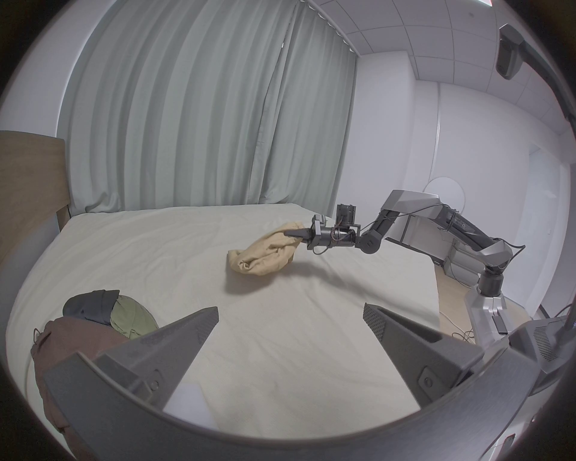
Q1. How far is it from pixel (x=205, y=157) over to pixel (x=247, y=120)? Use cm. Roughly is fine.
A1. Approximately 46 centimetres.

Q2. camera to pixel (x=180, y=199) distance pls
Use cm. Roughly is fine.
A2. The camera is 99 centimetres from pixel (x=180, y=199).

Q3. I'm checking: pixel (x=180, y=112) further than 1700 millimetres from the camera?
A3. No.

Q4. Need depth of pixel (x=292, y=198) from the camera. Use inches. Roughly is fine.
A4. Pixel (x=292, y=198) sits about 69 inches away.

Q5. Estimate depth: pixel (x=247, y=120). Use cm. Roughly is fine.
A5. Looks like 108 centimetres.

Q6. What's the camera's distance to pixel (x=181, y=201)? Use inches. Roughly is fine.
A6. Roughly 39 inches.

